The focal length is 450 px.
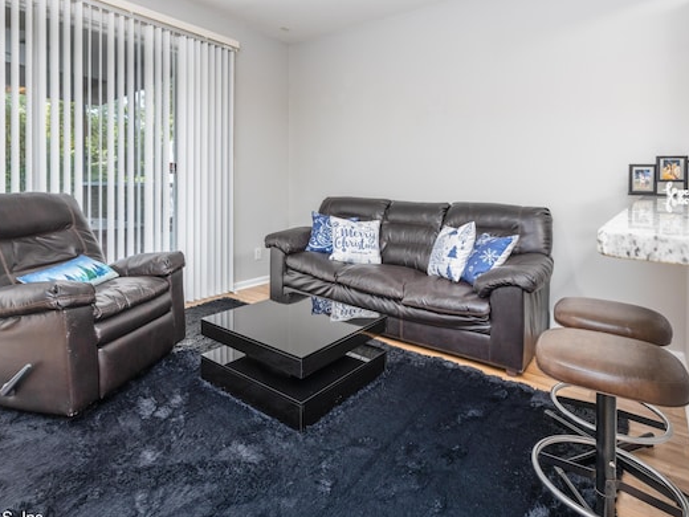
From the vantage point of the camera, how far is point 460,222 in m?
3.53

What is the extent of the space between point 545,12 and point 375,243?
213 cm

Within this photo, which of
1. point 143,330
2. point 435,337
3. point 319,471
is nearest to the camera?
point 319,471

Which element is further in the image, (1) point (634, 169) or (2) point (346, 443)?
(1) point (634, 169)

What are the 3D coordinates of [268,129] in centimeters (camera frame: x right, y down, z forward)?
(-85, -142, 487)

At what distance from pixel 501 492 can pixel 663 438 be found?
22.8 inches

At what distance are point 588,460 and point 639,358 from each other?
0.73 meters

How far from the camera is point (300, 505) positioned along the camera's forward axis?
1.52 m

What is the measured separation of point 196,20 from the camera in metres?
3.95

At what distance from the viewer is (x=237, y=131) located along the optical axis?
4515 mm

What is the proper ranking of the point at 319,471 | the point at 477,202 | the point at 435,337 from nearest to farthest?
the point at 319,471 → the point at 435,337 → the point at 477,202

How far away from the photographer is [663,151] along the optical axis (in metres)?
3.01

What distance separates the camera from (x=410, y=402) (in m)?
2.27

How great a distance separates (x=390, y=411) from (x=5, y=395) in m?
1.80

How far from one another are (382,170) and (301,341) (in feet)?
8.60

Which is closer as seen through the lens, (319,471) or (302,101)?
(319,471)

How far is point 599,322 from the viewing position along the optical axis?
5.56ft

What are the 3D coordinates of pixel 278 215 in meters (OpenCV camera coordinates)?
(-0.76, -0.49, 5.09)

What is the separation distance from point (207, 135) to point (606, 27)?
3.24 meters

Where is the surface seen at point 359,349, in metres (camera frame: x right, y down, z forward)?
(0.09, 0.54, 2.65)

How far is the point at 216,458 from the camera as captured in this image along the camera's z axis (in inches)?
69.3

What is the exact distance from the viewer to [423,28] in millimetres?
4011

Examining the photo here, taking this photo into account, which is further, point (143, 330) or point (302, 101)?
point (302, 101)
